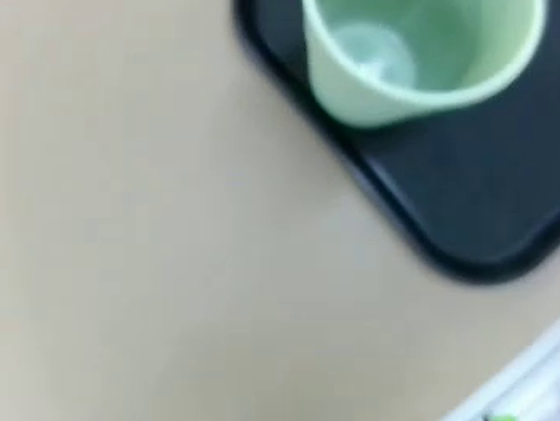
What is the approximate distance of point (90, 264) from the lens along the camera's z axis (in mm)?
348

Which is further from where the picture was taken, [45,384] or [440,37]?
[45,384]

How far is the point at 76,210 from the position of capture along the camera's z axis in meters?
0.34

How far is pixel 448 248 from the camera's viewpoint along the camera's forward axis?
34.4 cm

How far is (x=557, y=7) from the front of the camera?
1.095 ft

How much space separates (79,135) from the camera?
0.34 m

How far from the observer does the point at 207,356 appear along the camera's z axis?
1.151 feet

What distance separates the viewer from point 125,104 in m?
0.34

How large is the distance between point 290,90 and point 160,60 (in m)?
0.08

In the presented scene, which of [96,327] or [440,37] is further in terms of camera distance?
[96,327]

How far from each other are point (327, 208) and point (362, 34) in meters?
0.11

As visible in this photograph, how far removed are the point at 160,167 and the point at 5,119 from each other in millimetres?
109

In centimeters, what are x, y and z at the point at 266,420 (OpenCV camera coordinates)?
(-0.9, 13.3, 35.3)

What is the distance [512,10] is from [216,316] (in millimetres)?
241

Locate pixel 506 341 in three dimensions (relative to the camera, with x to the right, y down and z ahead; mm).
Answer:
(146, 84, 349)

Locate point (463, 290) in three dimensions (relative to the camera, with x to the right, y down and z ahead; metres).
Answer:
(0.114, 0.049, 0.347)

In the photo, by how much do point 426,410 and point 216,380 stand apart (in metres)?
0.14

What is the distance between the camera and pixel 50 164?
344 mm

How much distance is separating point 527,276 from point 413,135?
0.12m

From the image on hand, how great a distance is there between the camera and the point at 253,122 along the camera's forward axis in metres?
0.34

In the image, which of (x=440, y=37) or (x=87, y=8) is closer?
(x=440, y=37)
